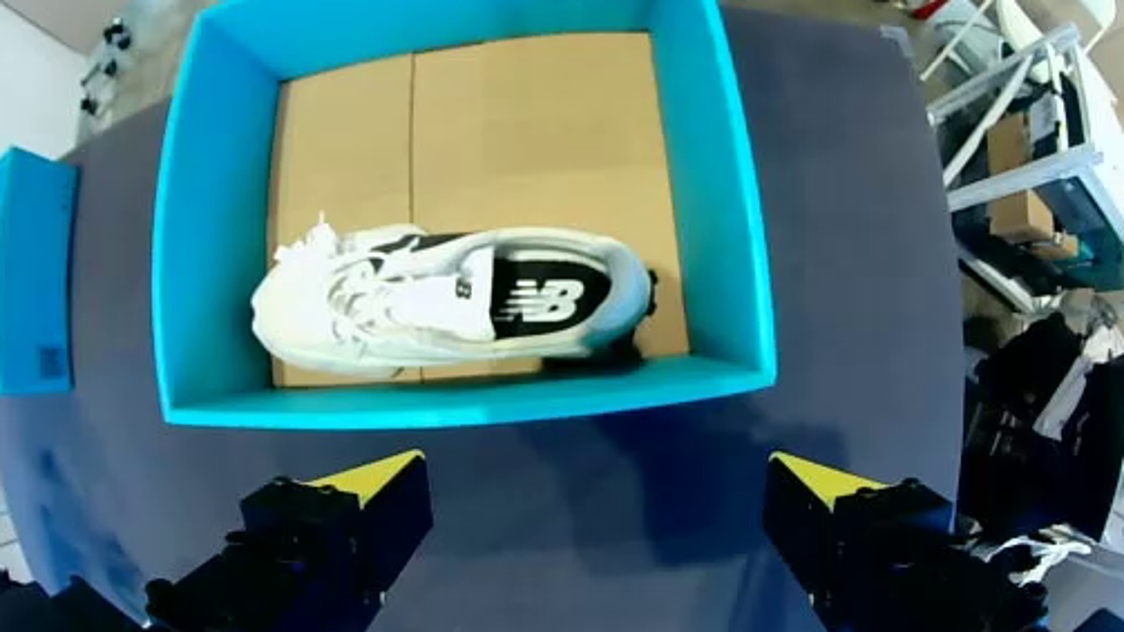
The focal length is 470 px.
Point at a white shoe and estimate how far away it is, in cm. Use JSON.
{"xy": [456, 298], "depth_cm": 25.2}
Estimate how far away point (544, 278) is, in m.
0.311
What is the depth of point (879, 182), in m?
0.394
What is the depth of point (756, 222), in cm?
23.2
